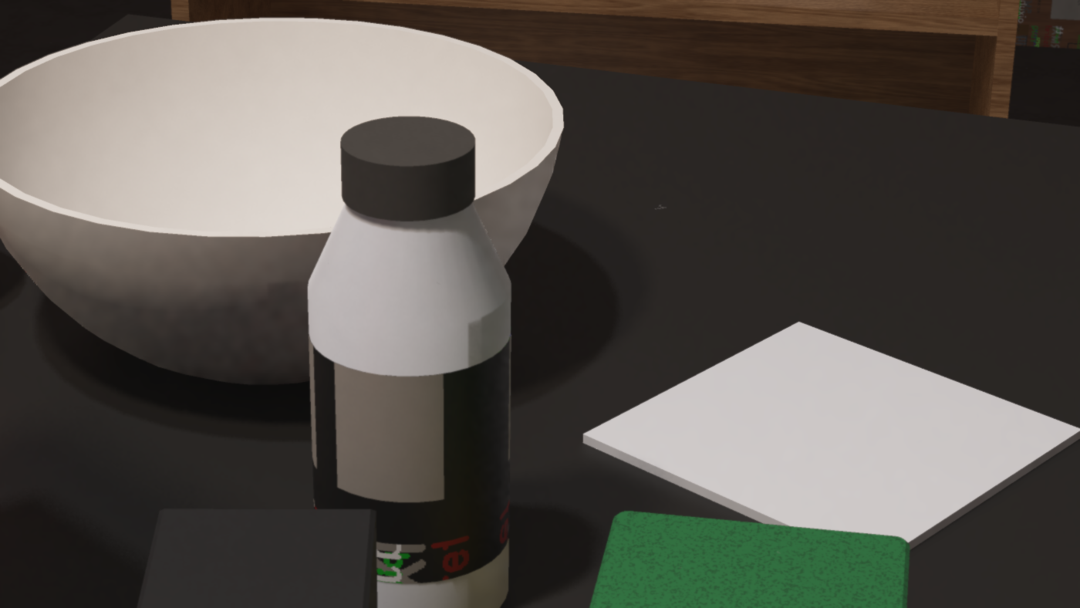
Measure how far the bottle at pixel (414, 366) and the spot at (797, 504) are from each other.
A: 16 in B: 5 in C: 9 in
B
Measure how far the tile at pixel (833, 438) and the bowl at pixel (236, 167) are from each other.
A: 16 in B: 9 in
B
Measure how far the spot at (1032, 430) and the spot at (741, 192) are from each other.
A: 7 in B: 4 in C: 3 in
A
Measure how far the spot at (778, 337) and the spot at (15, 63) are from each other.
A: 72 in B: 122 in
B
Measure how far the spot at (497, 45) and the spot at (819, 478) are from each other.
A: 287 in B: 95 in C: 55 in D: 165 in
C
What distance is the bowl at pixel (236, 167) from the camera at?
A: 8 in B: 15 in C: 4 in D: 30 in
D
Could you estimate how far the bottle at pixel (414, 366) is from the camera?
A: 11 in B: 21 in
B
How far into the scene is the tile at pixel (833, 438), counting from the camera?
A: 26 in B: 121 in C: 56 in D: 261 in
A
